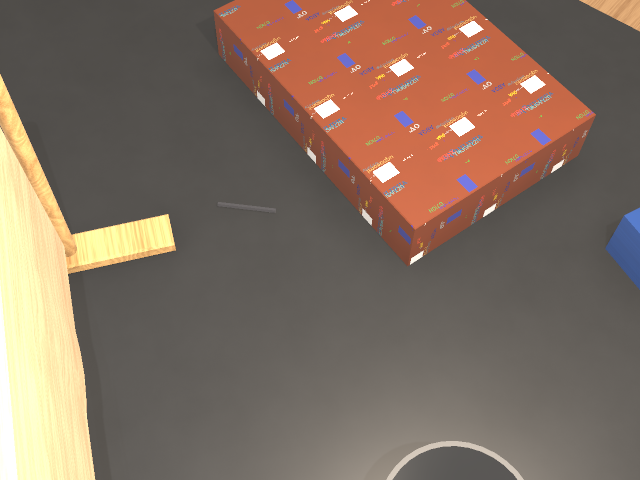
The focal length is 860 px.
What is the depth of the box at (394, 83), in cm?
75.9
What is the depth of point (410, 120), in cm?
68.4
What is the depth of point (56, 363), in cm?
44.7
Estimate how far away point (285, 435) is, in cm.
60.5
